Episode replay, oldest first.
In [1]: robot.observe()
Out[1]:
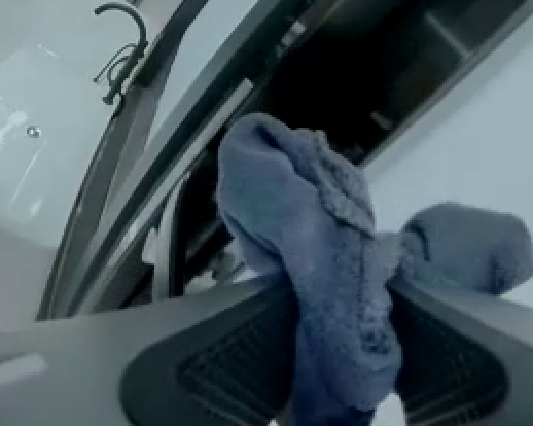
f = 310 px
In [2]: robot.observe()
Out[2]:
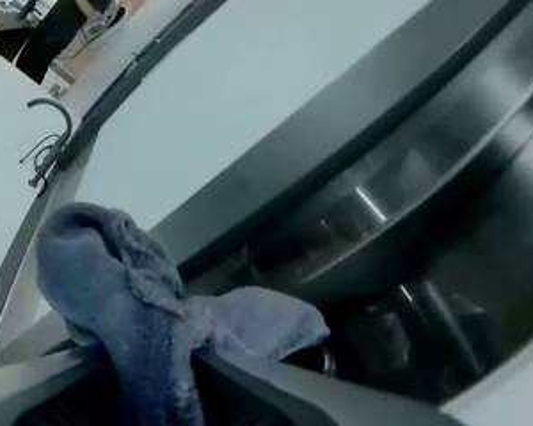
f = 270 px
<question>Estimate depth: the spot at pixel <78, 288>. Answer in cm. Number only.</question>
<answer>8</answer>
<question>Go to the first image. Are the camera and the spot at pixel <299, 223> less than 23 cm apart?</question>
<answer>yes</answer>
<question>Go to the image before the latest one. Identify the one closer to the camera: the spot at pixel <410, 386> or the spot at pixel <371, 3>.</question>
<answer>spot at pixel <410, 386></answer>
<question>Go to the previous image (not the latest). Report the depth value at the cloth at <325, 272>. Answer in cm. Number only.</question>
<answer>10</answer>
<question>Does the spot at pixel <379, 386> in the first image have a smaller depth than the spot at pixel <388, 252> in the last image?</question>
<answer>yes</answer>
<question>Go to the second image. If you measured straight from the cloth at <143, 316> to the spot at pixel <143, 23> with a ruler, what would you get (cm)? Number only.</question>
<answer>261</answer>
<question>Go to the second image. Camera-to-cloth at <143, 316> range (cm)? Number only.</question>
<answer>8</answer>
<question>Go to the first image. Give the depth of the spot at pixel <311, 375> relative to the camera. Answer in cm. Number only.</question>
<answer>11</answer>
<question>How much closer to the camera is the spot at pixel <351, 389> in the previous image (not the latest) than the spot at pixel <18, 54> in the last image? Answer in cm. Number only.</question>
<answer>112</answer>
